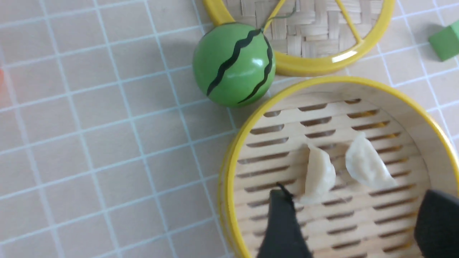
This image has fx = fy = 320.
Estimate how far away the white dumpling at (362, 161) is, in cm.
29.5
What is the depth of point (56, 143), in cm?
29.9
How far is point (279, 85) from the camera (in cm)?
33.0
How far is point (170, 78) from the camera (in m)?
0.327
